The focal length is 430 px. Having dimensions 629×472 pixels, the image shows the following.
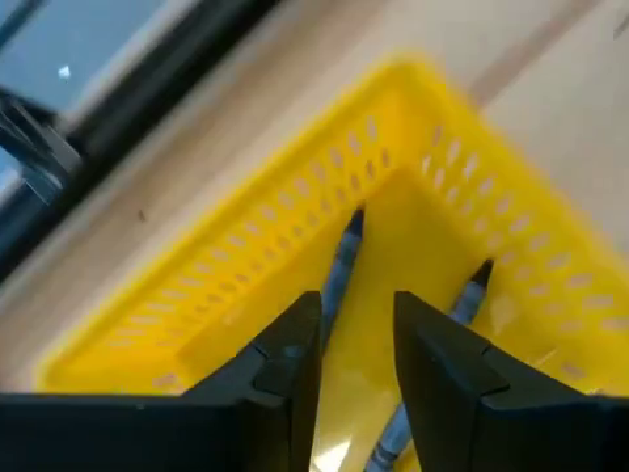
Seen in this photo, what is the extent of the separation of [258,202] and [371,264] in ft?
0.185

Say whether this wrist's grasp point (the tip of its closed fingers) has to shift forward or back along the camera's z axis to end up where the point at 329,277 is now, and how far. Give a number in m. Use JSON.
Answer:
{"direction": "forward", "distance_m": 0.056}

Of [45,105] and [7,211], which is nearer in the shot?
[7,211]

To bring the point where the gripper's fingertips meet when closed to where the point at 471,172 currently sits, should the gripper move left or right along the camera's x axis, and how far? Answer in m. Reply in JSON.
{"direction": "right", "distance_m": 0.034}

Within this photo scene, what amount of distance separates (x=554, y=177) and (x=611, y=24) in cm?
6.1

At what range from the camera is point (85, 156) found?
0.188 m

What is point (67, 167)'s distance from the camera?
0.183 m

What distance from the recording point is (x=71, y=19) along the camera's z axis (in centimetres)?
22.4

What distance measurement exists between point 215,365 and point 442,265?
3.94 inches

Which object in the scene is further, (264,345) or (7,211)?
(7,211)

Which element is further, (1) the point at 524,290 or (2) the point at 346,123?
(1) the point at 524,290

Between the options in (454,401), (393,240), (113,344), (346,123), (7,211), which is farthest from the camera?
(7,211)

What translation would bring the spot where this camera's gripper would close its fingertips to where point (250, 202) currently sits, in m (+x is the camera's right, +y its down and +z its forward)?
(-0.031, -0.030, 0.019)

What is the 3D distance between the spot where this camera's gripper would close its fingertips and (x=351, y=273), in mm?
58

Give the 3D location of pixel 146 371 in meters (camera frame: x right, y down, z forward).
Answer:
(-0.064, 0.052, 0.162)

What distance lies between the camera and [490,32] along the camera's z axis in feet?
0.544

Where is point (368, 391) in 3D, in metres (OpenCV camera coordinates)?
(0.021, 0.060, 0.162)

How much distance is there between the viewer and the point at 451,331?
8.0 cm

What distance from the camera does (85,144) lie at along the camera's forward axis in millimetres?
191

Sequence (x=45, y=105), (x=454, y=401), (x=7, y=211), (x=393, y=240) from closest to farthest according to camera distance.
1. (x=454, y=401)
2. (x=393, y=240)
3. (x=7, y=211)
4. (x=45, y=105)

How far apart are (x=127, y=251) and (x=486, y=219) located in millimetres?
155

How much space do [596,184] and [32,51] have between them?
27.6 centimetres

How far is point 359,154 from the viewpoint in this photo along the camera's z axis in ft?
0.461

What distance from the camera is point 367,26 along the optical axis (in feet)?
0.589

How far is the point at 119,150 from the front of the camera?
19.7cm

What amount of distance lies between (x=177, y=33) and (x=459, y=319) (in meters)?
0.165

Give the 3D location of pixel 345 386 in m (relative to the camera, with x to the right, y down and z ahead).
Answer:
(0.012, 0.058, 0.164)
